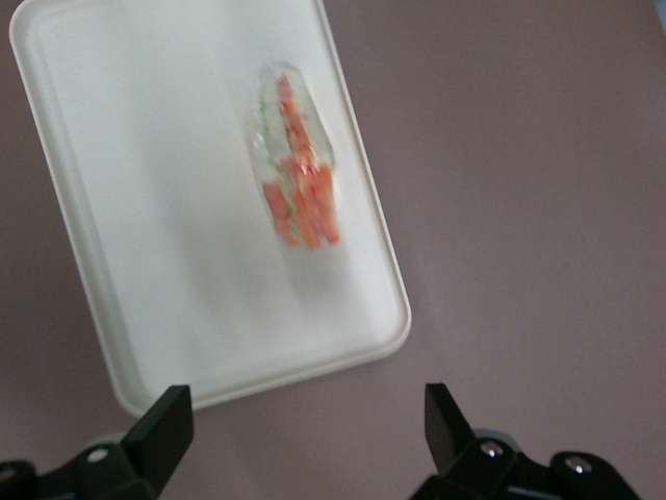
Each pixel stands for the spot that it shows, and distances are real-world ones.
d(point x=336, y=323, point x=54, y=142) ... 29.9 cm
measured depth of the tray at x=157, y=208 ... 35.5 cm
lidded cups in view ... NO
